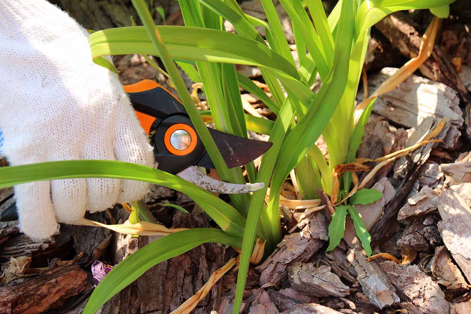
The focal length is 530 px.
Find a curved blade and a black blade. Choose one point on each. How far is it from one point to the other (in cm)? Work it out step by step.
Curved blade: at (215, 183), depth ~ 36.6 cm
Black blade: at (234, 150), depth ~ 36.6 cm
Difference across the image ~ 2.7 cm
Depth difference = 36.6 - 36.6 = 0.0 cm
Distance = sqrt(difference across the image**2 + depth difference**2) = sqrt(2.7**2 + 0.0**2) = 2.7 cm
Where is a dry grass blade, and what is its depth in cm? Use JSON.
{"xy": [132, 227], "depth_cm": 40.6}
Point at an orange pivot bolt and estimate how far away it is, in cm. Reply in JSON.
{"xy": [180, 139], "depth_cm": 36.1}
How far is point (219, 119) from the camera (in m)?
0.38
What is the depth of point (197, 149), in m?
0.36
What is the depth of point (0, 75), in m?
0.34
